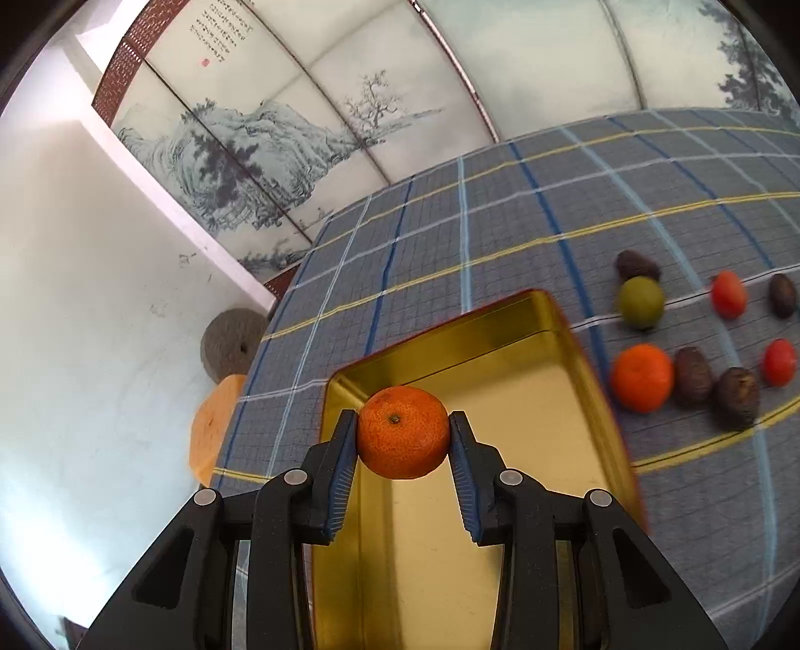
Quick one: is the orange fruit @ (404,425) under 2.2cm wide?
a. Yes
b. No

b

